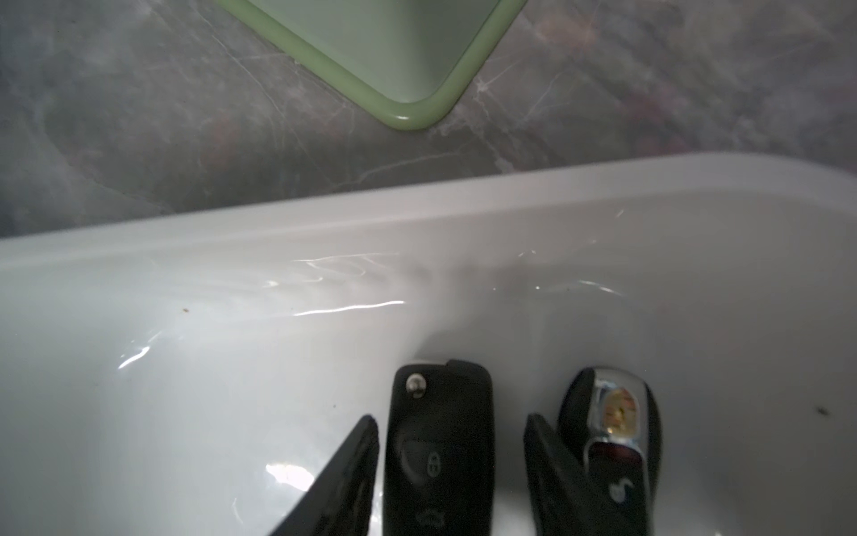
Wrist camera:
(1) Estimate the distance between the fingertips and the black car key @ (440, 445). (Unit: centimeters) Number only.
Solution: 0.8
